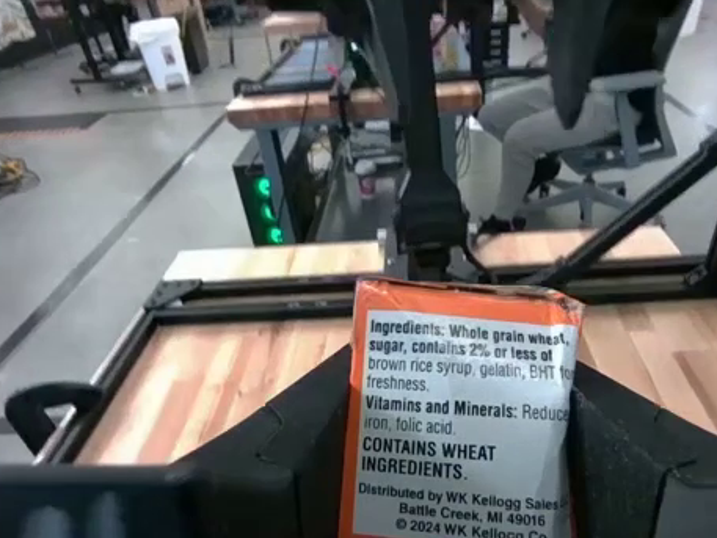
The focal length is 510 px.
Is there a chair in this image? Yes or no?
Yes
Could you estimate how far point (x=596, y=532) is from the camera?
0.07 metres
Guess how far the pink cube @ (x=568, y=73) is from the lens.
No pink cube in view, so I can't say.
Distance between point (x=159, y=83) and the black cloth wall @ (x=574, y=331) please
This image doesn't seem to have a black cloth wall in it.
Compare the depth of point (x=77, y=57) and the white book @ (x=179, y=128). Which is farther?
I can't see the white book here.
